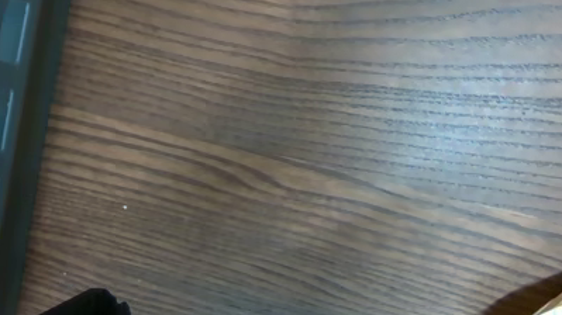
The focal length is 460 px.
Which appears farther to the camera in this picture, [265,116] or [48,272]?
[48,272]

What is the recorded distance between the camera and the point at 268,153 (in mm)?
236

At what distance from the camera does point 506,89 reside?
0.709 feet

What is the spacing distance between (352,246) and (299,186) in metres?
0.04

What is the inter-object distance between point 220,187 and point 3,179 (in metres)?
0.09

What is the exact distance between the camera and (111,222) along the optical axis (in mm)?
250

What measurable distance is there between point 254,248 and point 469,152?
0.12 m

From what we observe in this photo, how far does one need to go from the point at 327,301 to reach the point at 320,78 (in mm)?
114

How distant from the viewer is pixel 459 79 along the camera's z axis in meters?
0.22

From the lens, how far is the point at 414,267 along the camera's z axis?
226 millimetres

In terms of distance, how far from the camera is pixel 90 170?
0.25m

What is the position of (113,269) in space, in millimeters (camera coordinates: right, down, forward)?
(-86, 58, 251)

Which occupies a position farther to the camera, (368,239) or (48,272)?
(48,272)

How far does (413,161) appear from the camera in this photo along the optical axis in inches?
8.84

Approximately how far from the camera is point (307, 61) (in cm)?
23.1

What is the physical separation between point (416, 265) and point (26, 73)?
19.8 centimetres

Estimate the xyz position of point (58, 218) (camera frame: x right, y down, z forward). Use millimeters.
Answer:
(-114, 32, 255)

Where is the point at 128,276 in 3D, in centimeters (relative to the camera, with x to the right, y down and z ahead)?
(-7.8, 6.2, 25.0)

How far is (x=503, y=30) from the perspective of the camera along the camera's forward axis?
0.21m

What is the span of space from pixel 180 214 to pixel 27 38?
0.339 feet
